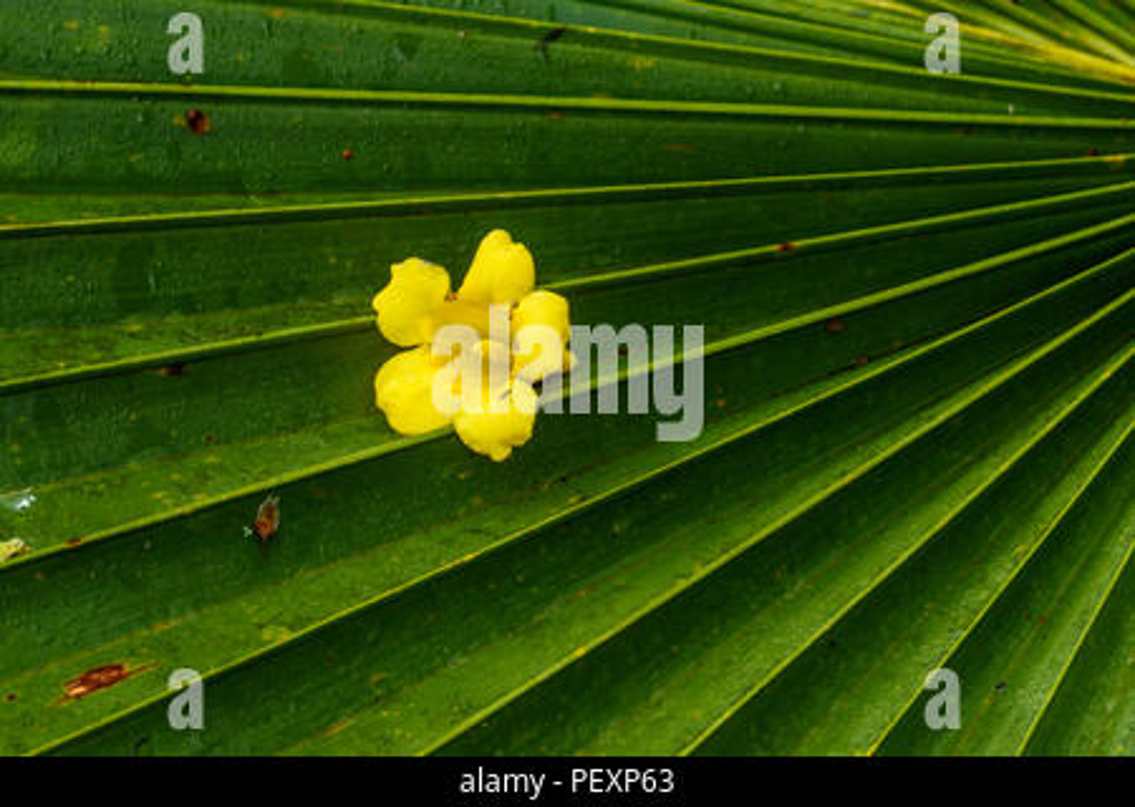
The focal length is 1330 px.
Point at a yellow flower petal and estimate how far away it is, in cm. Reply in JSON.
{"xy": [409, 301], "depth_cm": 28.1}
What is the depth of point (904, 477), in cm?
30.6
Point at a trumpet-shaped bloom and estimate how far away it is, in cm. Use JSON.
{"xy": [470, 346], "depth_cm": 29.3}
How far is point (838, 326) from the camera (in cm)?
30.6
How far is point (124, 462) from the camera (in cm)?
27.3
